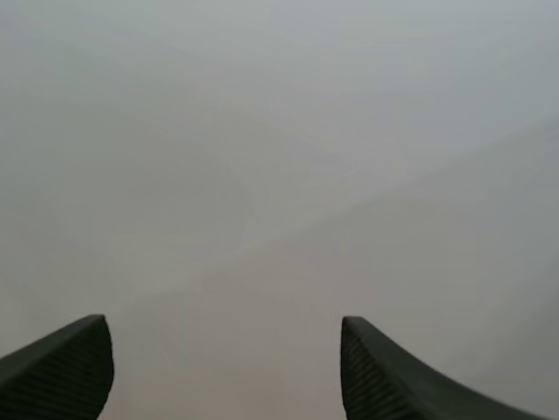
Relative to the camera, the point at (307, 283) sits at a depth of 411 mm.
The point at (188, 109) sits 340 mm from the camera.
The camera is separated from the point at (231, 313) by 429 mm.
